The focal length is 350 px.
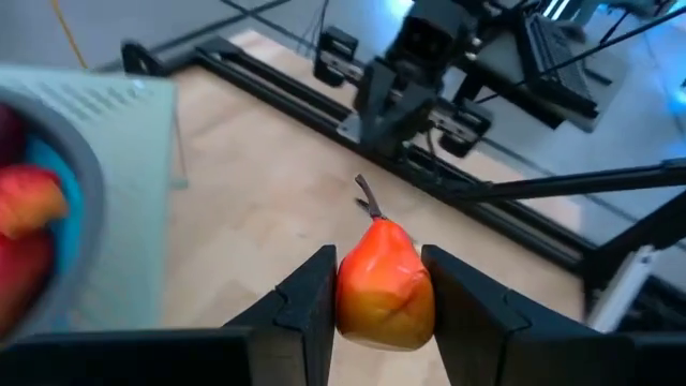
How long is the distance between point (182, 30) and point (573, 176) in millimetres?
2496

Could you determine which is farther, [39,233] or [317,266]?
[39,233]

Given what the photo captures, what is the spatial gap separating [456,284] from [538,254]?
0.546 m

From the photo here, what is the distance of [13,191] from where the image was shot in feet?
0.497

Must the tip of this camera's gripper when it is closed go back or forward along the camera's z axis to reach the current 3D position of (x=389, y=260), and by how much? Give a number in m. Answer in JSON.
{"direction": "back", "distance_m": 0.018}

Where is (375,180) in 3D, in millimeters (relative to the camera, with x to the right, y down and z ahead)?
(47, -25, 547)

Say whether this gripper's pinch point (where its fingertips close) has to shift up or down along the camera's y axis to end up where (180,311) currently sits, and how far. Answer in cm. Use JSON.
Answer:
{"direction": "down", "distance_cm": 9.6}

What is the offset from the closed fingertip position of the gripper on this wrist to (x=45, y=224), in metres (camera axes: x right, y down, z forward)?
(-0.152, -0.006, 0.053)

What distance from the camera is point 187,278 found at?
0.370 metres

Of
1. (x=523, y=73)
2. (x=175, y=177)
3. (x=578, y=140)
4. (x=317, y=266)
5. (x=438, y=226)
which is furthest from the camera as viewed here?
(x=578, y=140)

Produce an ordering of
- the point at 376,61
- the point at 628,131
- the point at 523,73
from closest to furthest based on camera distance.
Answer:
the point at 376,61, the point at 523,73, the point at 628,131

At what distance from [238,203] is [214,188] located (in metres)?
0.038

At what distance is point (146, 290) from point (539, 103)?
851 mm

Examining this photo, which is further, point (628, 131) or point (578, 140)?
point (628, 131)

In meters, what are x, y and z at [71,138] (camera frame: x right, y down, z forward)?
(-0.132, -0.028, 0.165)

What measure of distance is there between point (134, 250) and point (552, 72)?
0.878 meters

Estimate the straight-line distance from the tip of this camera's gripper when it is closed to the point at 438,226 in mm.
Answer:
433

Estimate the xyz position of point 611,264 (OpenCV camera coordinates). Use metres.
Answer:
(0.385, 0.098, 0.497)

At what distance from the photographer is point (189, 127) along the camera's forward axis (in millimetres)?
510

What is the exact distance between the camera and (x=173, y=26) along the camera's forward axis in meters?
2.260

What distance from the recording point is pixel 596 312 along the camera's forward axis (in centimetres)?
47.5

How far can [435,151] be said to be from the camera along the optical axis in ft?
2.011

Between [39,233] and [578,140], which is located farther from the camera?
[578,140]

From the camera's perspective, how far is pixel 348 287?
0.089 m

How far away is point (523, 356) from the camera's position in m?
0.054

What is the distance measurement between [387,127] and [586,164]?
259.5 centimetres

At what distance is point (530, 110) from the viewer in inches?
31.88
